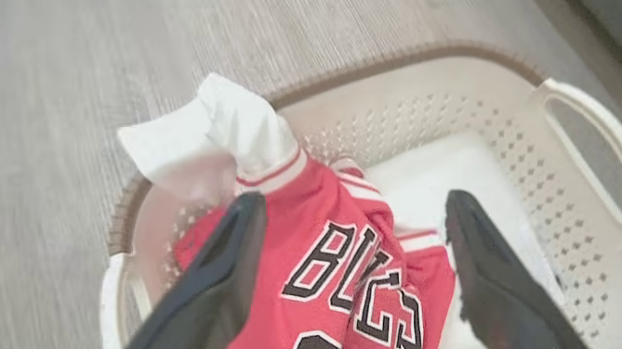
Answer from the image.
The camera is separated from the basket at (592, 267) by 11.5 in.
The distance from the basket at (592, 267) to point (554, 149) is 3.3 in.
Point (554, 149) has a depth from the camera of 11.7 in.
Point (492, 310) and the jersey at (333, 322) differ in depth, and the closer of them is point (492, 310).
The camera is separated from point (134, 107) by 18.7 in.
The camera sees point (335, 202) at a depth of 12.5 in.
Point (289, 111) sits 12.0 in from the camera.
From the viewpoint of this photo, point (49, 196) is 17.5 in away.
